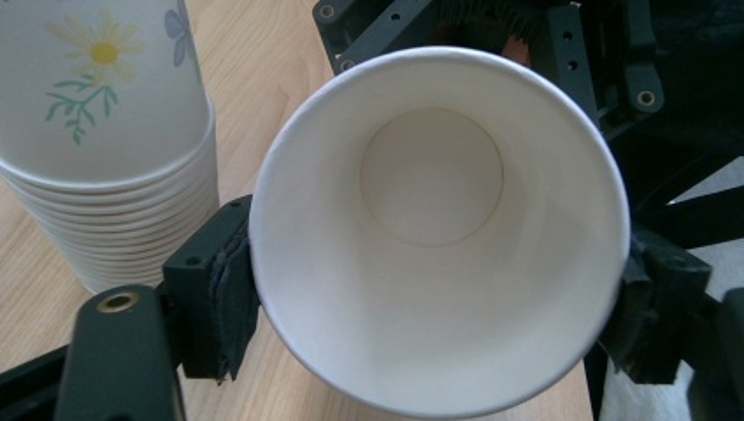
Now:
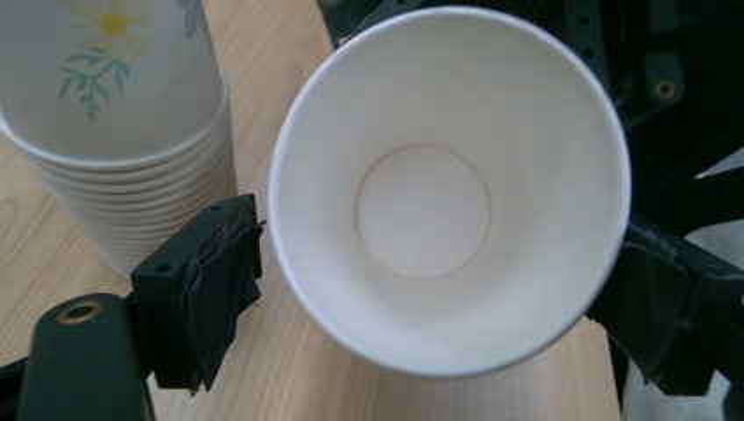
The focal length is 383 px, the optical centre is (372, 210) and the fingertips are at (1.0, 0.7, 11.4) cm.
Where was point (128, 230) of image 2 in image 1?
[106, 251]
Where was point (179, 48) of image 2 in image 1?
[168, 76]
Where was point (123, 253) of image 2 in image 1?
[99, 274]
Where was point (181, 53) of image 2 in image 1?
[169, 81]
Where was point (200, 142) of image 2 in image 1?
[185, 166]
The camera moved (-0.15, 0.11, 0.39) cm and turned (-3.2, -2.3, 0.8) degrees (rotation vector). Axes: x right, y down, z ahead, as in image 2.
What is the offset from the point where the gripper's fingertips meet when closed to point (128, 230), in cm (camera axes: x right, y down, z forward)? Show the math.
Match in image 1: (106, 251)
Lens distortion: small
Without the rotation = (106, 251) rotated by (3.2, 2.3, -0.8) degrees = (130, 232)
Shift in x = 130 - 128 = 2 px, too small to triangulate
Estimated depth ≈ 15.0 cm
Right of the camera = (x - centre x) * depth / focal length = (128 - 372) * 15.0 / 383 = -9.6 cm
Down from the camera = (y - centre y) * depth / focal length = (230 - 210) * 15.0 / 383 = 0.8 cm
Offset = (right, down, depth) - fingertips = (-9.6, 0.8, 15.0) - (1.0, 0.7, 11.4) = (-10.6, 0.1, 3.6) cm
Between the fingers? no
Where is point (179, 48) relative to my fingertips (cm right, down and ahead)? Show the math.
Match in image 1: (168, 76)
Lens distortion: small
Without the rotation = (168, 76) rotated by (3.2, 2.3, -0.8) degrees = (181, 57)
Shift in y = 57 - 48 = 9 px, too small to triangulate
Estimated depth ≈ 11.1 cm
Right of the camera = (x - centre x) * depth / focal length = (179 - 372) * 11.1 / 383 = -5.6 cm
Down from the camera = (y - centre y) * depth / focal length = (48 - 210) * 11.1 / 383 = -4.7 cm
Offset = (right, down, depth) - fingertips = (-5.6, -4.7, 11.1) - (1.0, 0.7, 11.4) = (-6.6, -5.4, -0.3) cm
Between the fingers? no
